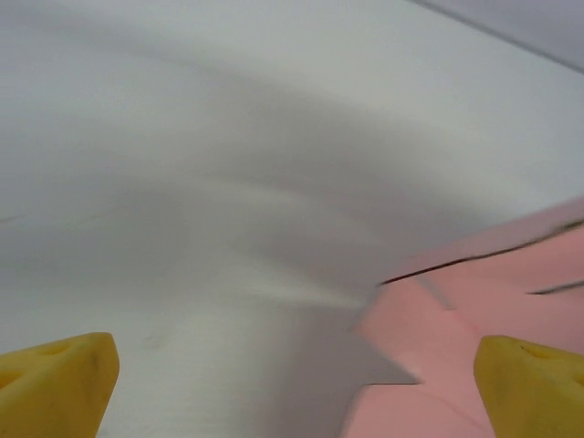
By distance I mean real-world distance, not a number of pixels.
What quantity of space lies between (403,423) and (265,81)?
0.263 metres

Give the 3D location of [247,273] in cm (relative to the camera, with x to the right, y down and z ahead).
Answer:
(-2.6, 3.4, 22.5)

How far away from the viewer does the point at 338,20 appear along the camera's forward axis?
13.59 inches

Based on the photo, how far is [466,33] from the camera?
42.5cm

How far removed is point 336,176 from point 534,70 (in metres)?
0.364

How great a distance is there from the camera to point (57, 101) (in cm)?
21.9

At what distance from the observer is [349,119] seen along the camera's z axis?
304 mm

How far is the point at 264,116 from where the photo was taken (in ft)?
0.893

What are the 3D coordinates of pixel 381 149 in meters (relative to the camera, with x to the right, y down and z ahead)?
(0.079, -0.060, 0.305)

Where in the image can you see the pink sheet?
[474, 309]

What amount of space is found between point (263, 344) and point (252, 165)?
12.0 centimetres

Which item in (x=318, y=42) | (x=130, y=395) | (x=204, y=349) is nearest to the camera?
(x=130, y=395)

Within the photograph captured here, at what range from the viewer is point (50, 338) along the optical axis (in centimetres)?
17.6

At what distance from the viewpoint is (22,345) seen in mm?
171

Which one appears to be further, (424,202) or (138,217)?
(424,202)

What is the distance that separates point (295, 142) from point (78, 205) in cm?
15.2

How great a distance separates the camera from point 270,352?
0.697 feet

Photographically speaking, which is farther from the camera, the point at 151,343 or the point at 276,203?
the point at 276,203
